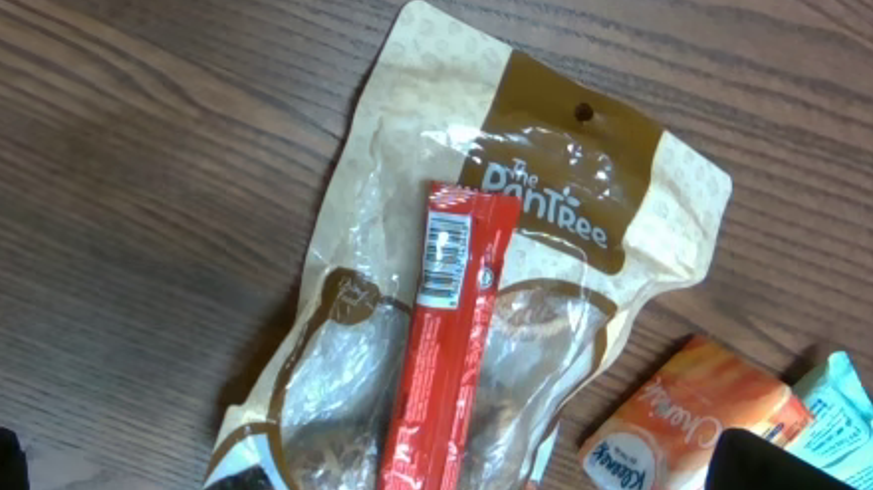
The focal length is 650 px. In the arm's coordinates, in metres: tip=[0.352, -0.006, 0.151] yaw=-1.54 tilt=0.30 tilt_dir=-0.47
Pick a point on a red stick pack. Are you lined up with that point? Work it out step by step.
Red stick pack: pixel (469, 229)
Where the gripper would land: (293, 245)
Error right in the picture ~ 0.058 m
Error up in the picture ~ 0.012 m
Picture right, in the arm's axes = (cos(yaw), sin(yaw)) = (cos(-1.54), sin(-1.54)) = (0.031, -1.000)
Picture up, in the arm's axes = (-sin(yaw), cos(yaw)) = (1.000, 0.031)
Move = error right * picture right + error up * picture up = 0.058 * (0.031, -1.000) + 0.012 * (1.000, 0.031) = (0.014, -0.058) m
Goal = tip + move = (0.352, -0.006) + (0.014, -0.058) = (0.366, -0.064) m
Distance to move = sqrt(0.014**2 + (-0.058)**2) = 0.060 m
Lined up (within 0.02 m)? 0.060 >= 0.02, so no
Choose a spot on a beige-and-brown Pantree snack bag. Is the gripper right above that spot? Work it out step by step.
Beige-and-brown Pantree snack bag: pixel (475, 120)
Where the gripper would land: (293, 245)
Error right in the picture ~ 0.064 m
Error up in the picture ~ 0.048 m
Picture right, in the arm's axes = (cos(yaw), sin(yaw)) = (cos(-1.54), sin(-1.54)) = (0.031, -1.000)
Picture up, in the arm's axes = (-sin(yaw), cos(yaw)) = (1.000, 0.031)
Move = error right * picture right + error up * picture up = 0.064 * (0.031, -1.000) + 0.048 * (1.000, 0.031) = (0.050, -0.063) m
Goal = tip + move = (0.352, -0.006) + (0.050, -0.063) = (0.402, -0.069) m
Distance to move = sqrt(0.050**2 + (-0.063)**2) = 0.080 m
Lined up (within 0.02 m)? 0.080 >= 0.02, so no
